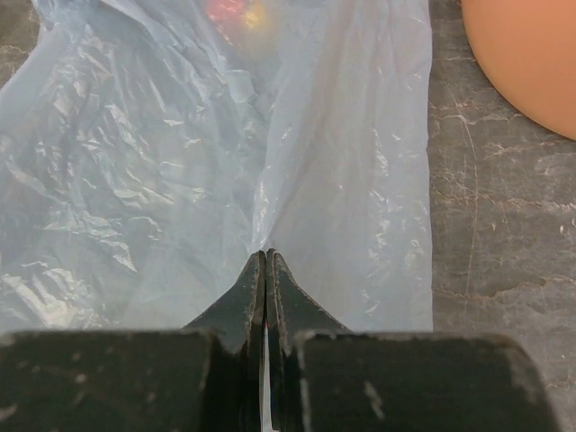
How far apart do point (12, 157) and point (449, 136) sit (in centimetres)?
30.0

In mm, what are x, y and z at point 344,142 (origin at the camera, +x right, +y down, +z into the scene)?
(37, -49, 260)

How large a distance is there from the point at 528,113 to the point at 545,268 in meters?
0.096

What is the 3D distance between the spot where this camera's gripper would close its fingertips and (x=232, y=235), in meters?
0.113

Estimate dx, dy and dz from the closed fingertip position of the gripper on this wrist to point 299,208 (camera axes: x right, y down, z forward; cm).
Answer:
(1.5, -2.2, 10.4)

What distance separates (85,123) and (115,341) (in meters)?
0.279

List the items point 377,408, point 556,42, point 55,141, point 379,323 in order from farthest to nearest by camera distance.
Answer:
point 55,141 > point 379,323 > point 556,42 > point 377,408

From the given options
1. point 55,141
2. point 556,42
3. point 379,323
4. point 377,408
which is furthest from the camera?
point 55,141

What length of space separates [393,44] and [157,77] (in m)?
0.166

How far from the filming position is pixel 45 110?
0.882 feet

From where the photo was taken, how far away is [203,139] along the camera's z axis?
0.265 meters

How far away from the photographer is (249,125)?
0.866ft

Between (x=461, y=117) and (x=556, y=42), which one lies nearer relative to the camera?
(x=556, y=42)

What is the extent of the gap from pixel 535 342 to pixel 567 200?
9.0 centimetres

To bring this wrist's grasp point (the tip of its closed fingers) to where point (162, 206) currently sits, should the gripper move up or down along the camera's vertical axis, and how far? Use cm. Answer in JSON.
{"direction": "up", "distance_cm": 2.4}

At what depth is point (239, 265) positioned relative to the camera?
10.07 inches

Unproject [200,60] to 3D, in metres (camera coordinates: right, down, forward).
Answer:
(-0.061, -0.108, 0.268)

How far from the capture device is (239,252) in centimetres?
25.7

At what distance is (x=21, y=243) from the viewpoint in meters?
0.257

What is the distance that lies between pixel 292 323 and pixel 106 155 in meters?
0.235

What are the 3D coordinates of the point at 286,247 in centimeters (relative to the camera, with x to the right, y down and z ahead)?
(-0.1, 2.0, 24.8)

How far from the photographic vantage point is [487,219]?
0.250 metres

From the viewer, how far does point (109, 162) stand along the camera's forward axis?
0.267 m

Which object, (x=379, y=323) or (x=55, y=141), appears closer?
(x=379, y=323)

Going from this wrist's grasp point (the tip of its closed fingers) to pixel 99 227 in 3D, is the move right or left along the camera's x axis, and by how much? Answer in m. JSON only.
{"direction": "left", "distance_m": 0.121}

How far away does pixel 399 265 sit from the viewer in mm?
253
